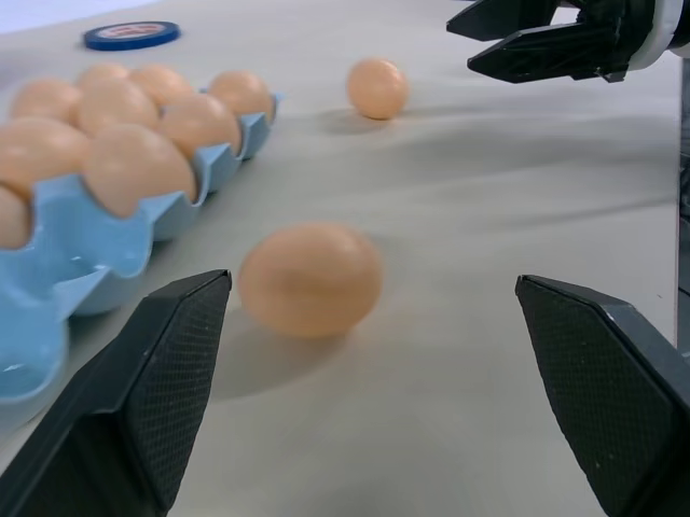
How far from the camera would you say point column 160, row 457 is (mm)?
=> about 64 millimeters
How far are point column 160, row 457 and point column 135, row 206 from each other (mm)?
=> about 143 millimeters
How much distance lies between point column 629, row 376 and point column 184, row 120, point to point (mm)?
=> about 227 millimeters
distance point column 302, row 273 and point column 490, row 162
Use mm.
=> about 168 millimeters
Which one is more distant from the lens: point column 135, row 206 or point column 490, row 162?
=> point column 490, row 162
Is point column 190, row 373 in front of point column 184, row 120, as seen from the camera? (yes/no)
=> yes
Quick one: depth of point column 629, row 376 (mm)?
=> about 65 millimeters
